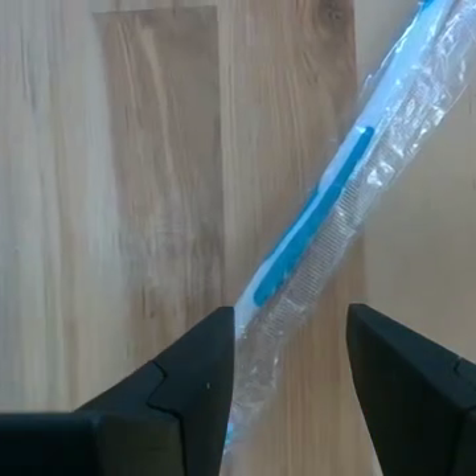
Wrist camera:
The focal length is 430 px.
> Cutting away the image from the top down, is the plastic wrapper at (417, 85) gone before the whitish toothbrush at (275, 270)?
yes
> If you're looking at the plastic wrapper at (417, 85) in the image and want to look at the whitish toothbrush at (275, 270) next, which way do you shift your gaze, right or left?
left
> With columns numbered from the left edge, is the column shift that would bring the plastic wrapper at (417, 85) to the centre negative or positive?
negative
